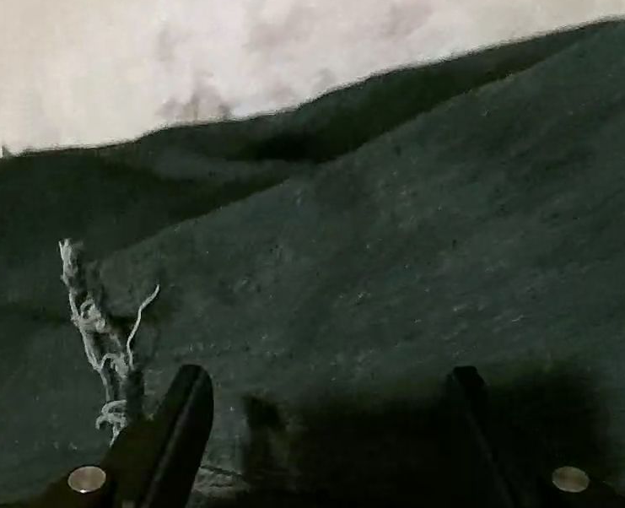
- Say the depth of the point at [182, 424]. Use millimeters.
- 99 mm.
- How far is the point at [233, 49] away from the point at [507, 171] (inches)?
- 4.9 in.
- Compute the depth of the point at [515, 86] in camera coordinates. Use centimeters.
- 13.3 cm.
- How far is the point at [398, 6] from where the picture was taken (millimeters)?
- 172 mm.
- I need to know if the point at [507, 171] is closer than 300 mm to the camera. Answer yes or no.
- Yes.
